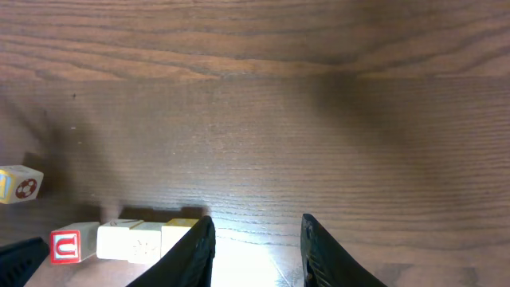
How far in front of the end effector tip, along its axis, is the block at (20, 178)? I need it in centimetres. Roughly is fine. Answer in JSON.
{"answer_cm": 14}
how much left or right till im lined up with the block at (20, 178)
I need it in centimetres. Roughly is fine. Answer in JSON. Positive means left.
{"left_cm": 23}
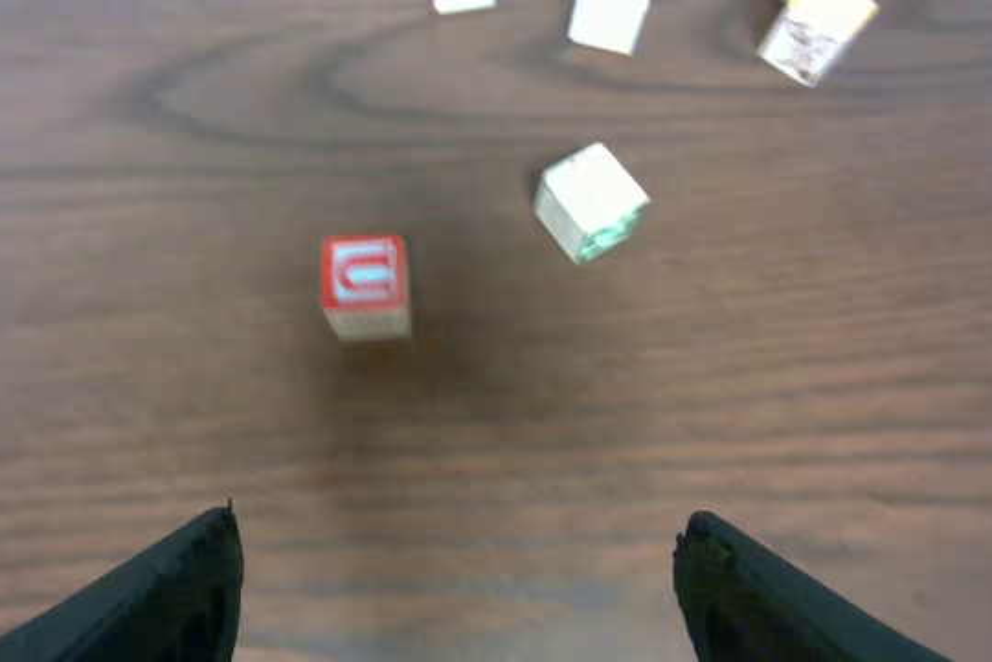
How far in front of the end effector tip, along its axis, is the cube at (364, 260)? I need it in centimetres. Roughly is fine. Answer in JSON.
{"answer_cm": 14}
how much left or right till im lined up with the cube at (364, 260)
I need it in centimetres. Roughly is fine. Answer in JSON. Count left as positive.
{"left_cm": 4}
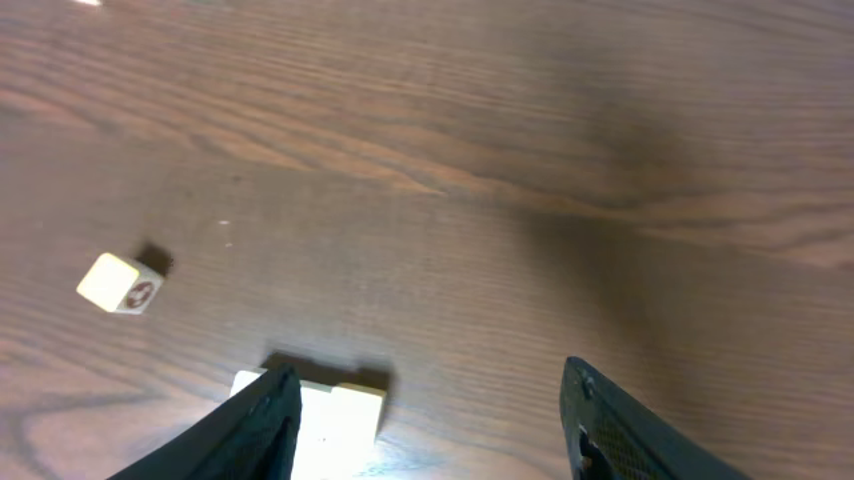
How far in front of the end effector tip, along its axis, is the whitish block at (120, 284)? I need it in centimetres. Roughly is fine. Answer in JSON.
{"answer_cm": 17}
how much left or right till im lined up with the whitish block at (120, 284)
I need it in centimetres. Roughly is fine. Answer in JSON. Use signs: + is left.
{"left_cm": 20}
